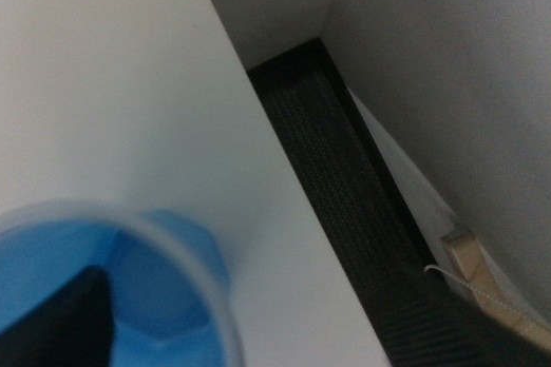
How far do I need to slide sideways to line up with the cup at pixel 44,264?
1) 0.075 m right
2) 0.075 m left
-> 2)
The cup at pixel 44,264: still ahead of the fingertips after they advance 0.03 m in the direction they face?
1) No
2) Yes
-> 2)
